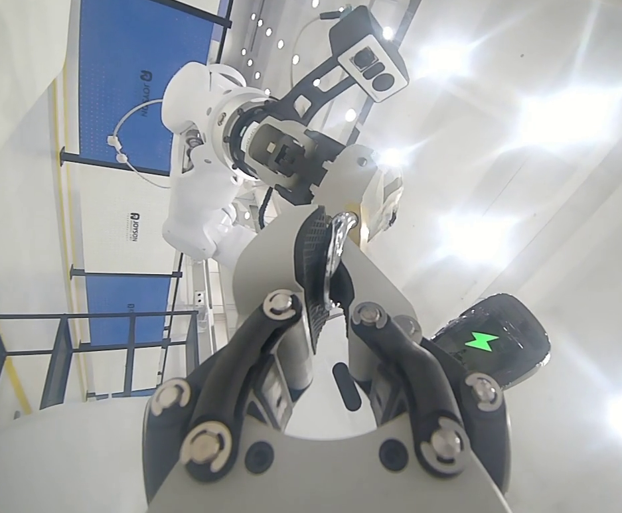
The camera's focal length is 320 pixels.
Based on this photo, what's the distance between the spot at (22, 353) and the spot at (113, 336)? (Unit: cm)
183.3 cm
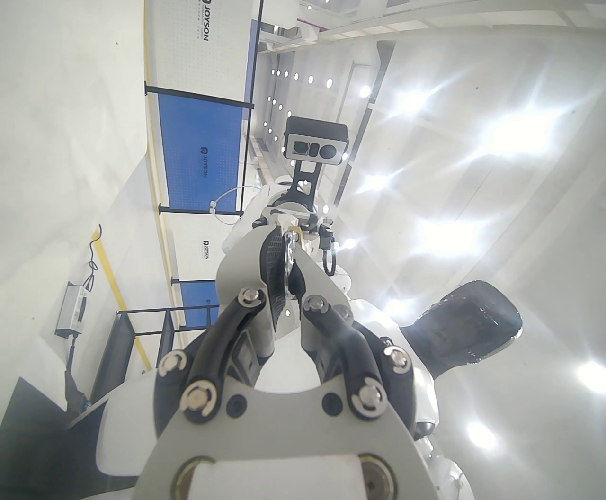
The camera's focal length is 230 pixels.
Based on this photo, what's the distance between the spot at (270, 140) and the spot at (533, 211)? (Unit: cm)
684.8 cm
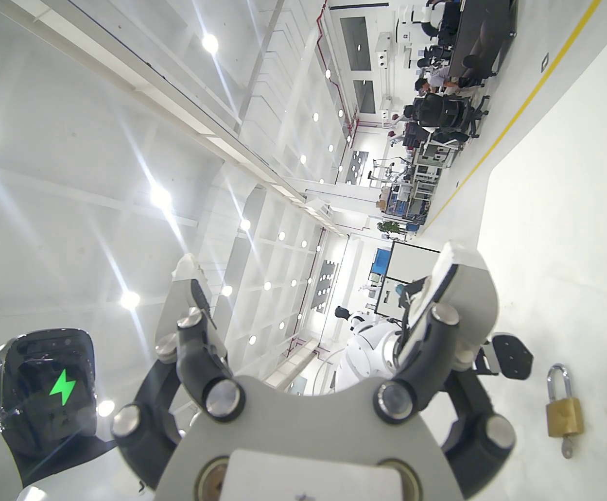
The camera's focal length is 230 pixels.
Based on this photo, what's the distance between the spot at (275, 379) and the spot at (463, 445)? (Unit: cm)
660.3 cm
